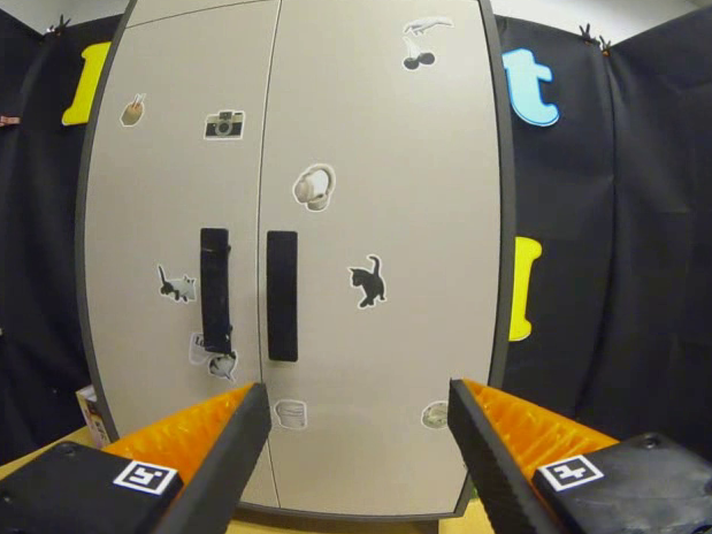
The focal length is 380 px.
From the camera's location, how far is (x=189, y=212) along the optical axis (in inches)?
15.91

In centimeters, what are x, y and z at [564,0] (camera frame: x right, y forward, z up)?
(68.6, 74.3, 94.0)

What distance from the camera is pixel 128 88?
0.39m

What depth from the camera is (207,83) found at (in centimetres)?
38.2

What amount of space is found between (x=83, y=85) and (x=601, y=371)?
1.63 metres

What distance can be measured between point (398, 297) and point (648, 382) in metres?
0.64

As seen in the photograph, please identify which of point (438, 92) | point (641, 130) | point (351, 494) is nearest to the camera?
point (438, 92)

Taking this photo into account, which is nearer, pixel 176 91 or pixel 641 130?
pixel 176 91

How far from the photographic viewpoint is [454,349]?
38.2 centimetres

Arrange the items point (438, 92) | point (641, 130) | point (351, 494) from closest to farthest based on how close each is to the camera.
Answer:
1. point (438, 92)
2. point (351, 494)
3. point (641, 130)

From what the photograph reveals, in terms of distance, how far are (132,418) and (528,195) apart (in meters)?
0.84

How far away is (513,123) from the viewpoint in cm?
65.4

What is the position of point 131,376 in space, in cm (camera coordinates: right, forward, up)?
(-32.3, 44.8, -19.3)

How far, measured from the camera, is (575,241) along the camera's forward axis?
27.87 inches

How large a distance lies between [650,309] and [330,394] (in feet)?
2.23

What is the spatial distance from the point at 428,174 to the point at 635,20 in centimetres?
134.2

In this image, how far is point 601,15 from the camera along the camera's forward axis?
746 mm

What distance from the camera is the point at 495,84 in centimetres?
34.1

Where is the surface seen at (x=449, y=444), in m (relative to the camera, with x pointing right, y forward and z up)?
(0.114, 0.405, -0.256)

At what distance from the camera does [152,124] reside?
398 mm

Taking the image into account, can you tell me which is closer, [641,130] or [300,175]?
[300,175]

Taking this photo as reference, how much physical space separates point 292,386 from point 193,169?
0.31 metres

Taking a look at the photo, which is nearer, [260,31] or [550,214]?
[260,31]
